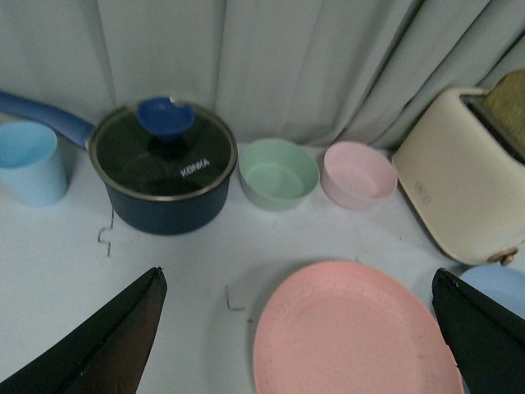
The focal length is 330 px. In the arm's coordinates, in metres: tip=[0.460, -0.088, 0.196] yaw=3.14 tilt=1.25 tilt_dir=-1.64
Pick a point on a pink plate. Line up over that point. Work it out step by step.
Pink plate: pixel (353, 345)
Spot straight below the gripper: below the picture
Gap right in the picture ≈ 0.154 m
Gap up in the picture ≈ 0.070 m
Picture right, in the arm's axes = (cos(yaw), sin(yaw)) = (cos(3.14), sin(3.14)) = (-1.000, 0.002)
Picture up, in the arm's axes = (-sin(yaw), cos(yaw)) = (-0.002, -1.000)
Move = gap right × picture right + gap up × picture up = 0.154 × (-1.000, 0.002) + 0.070 × (-0.002, -1.000) = (-0.154, -0.070) m
New position = tip + move = (0.460, -0.088) + (-0.154, -0.070) = (0.306, -0.158) m
Distance to move = √((-0.154)² + (-0.070)²) = 0.169 m
Lined up to begin with (within 0.02 m)? 0.169 ≥ 0.02, so no
